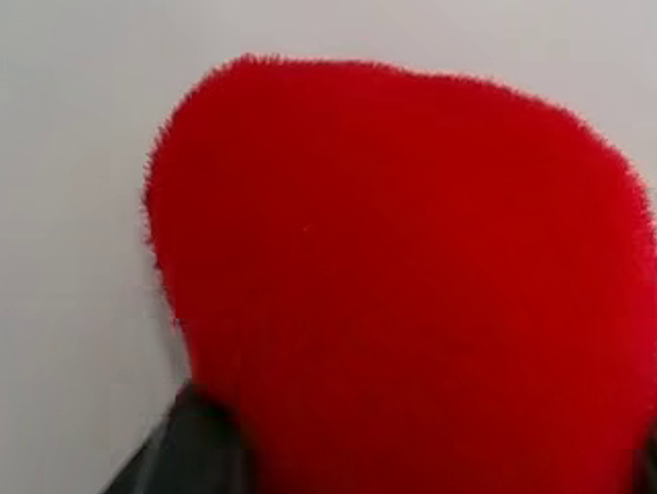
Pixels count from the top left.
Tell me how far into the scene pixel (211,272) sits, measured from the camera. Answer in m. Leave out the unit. 0.084
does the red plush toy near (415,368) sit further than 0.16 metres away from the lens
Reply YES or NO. NO
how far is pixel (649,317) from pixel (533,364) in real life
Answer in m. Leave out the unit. 0.018
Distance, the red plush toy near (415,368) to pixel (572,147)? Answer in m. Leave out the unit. 0.034
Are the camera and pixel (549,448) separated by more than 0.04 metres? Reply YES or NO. YES
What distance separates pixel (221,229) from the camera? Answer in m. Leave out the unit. 0.084
